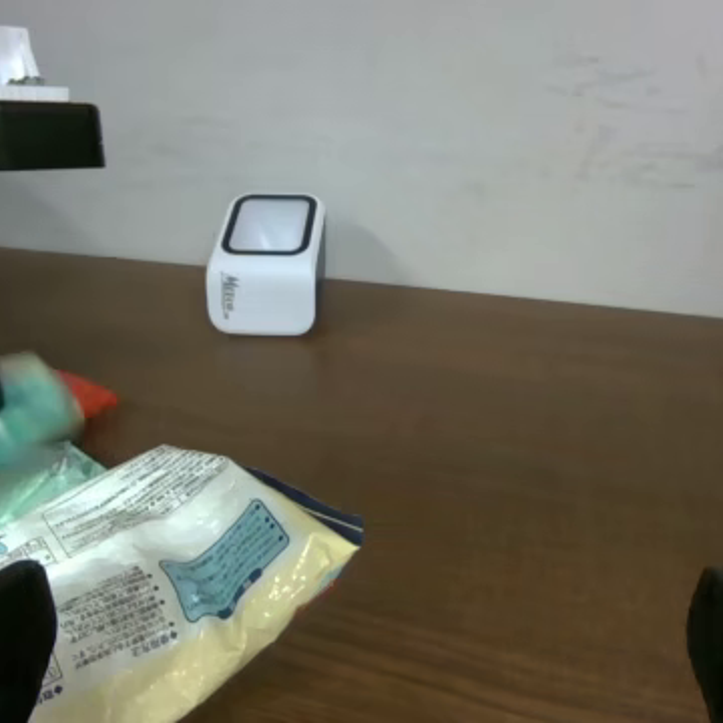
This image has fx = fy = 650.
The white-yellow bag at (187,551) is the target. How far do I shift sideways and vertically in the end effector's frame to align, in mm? It's 83 mm to the left and 131 mm down in the gripper's frame.
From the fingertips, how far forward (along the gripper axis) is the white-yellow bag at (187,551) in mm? 161 mm along the approach axis.
